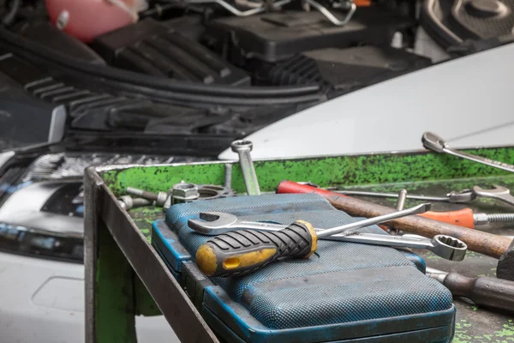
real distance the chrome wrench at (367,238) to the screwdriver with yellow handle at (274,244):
12.4cm
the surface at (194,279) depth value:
92.3cm
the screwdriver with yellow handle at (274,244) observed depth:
89.0cm
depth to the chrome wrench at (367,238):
97.9cm
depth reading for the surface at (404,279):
89.7cm
